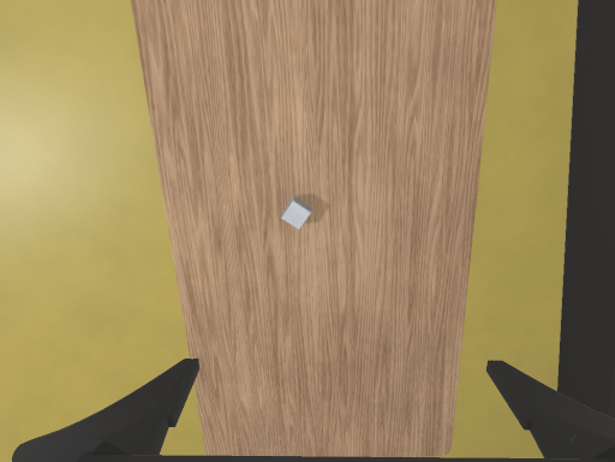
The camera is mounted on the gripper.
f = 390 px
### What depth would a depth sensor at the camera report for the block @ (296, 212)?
14.6in

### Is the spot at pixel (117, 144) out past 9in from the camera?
yep

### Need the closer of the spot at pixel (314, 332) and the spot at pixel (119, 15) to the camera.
the spot at pixel (119, 15)

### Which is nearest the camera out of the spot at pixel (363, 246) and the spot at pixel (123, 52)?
the spot at pixel (123, 52)

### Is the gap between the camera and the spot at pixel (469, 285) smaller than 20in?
yep

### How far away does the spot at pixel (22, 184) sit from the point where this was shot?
14.8in

